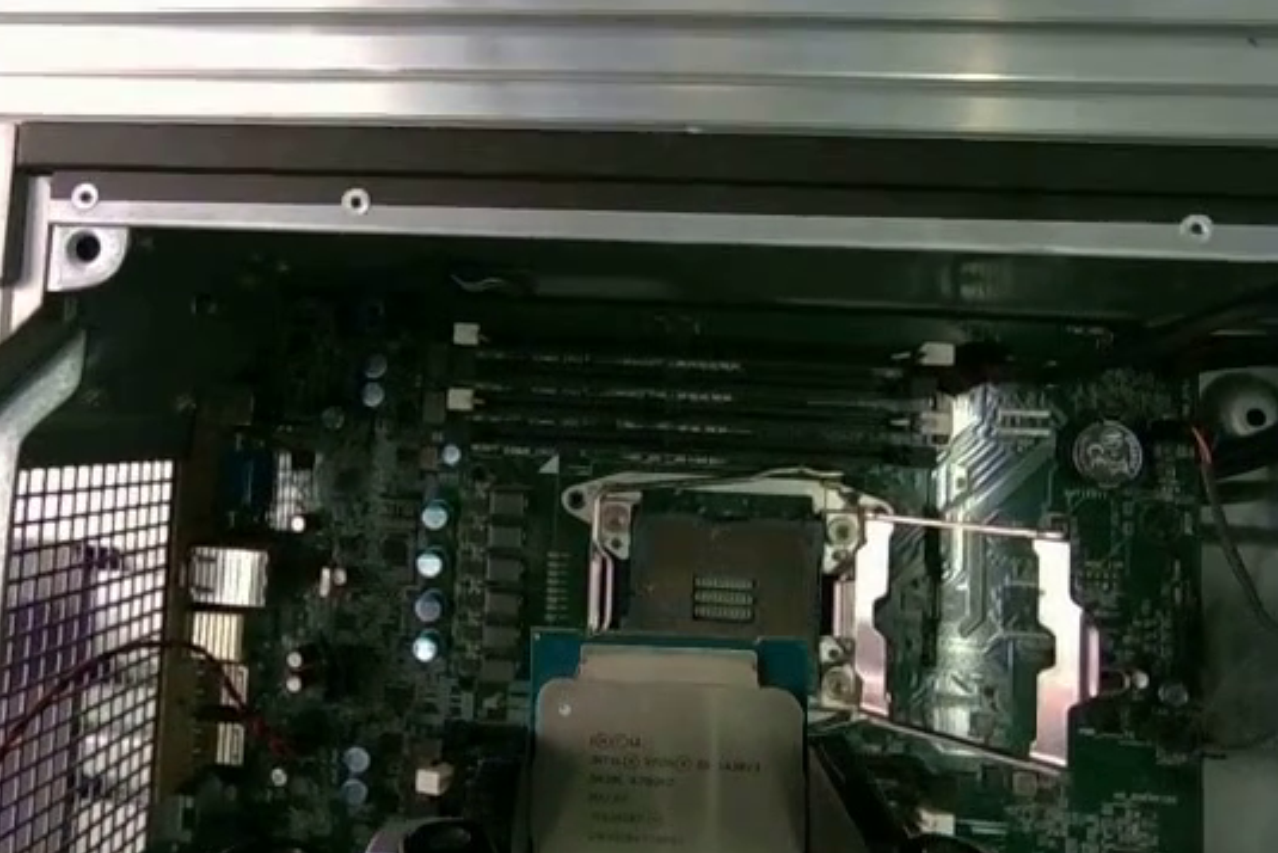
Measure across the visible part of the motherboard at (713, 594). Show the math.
Actual span ≈ 30.7 cm
Edge pixels: (187, 594), (1197, 594)
Span in pixels = 1197 - 187 = 1010 px
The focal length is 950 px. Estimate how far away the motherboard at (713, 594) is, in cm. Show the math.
Depth = focal length * actual span / span in pixels = 950 * 30.7 / 1010 = 28.9 cm
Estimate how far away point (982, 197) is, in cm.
15.5
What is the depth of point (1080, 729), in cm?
28.5
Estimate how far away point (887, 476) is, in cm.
29.4
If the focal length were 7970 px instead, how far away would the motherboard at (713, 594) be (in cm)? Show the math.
Depth = focal length * actual span / span in pixels = 7970 * 30.7 / 1010 = 242.3 cm
